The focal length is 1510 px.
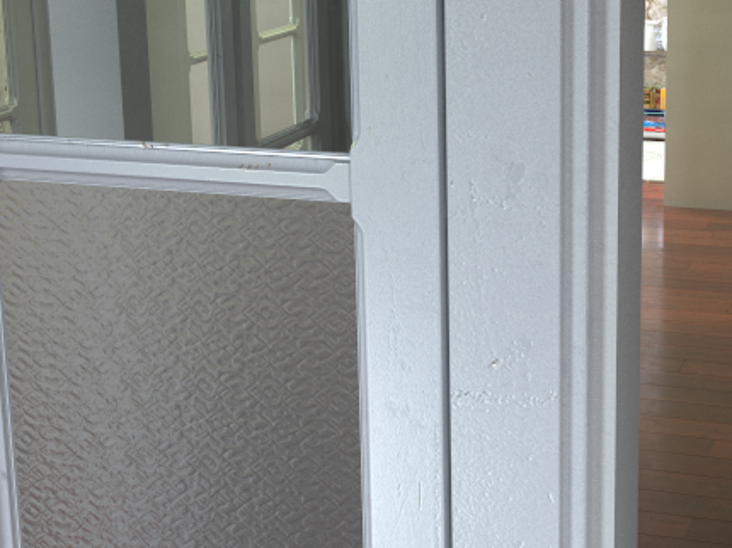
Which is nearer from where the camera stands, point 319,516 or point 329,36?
point 329,36

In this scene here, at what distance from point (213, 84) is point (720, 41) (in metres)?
6.44

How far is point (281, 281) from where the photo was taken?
51.7 inches

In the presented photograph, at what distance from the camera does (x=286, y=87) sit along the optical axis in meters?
1.26

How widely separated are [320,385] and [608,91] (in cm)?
37

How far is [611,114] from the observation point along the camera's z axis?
1171mm

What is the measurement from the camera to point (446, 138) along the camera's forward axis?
1.19 metres

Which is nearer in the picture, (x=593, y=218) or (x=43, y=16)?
(x=593, y=218)

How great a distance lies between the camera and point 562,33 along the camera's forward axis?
114 cm

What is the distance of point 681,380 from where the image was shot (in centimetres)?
528

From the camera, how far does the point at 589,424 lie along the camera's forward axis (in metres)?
1.24

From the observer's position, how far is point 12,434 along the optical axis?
57.8 inches

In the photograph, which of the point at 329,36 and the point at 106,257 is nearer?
the point at 329,36

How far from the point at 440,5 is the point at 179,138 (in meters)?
0.27

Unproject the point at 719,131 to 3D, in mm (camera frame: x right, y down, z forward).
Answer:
(1785, -716, 7491)

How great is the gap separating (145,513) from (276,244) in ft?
1.00

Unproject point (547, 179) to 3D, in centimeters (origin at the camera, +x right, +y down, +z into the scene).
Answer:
(14, -7, 117)

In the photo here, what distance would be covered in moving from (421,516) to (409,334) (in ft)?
0.53

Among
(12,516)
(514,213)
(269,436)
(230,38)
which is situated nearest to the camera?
(514,213)

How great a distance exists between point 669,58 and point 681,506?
12.1 ft

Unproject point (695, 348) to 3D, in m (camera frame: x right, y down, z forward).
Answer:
(1.23, 0.28, 5.59)

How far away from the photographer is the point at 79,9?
132cm

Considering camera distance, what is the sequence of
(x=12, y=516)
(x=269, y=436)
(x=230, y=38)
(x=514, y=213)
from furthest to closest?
(x=12, y=516)
(x=269, y=436)
(x=230, y=38)
(x=514, y=213)
